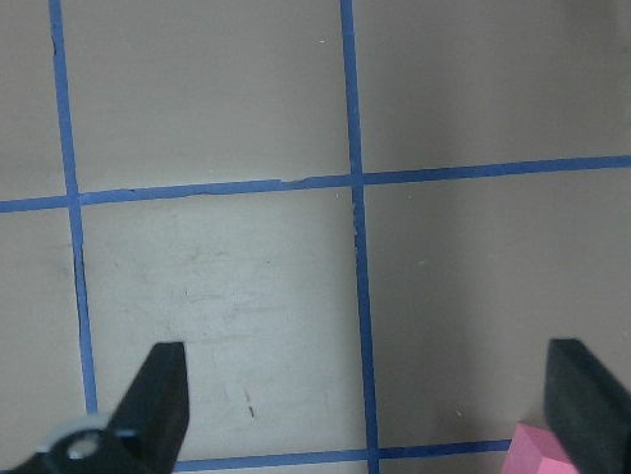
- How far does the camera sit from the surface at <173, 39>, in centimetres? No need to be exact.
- 49 cm
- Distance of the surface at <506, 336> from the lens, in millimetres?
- 511 mm
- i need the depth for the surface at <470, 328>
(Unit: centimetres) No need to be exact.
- 51 cm
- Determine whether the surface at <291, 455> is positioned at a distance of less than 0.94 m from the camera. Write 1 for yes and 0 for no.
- 1
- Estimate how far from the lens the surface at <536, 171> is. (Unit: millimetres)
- 495 mm
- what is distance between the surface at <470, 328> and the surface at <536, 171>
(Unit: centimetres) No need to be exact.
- 14 cm
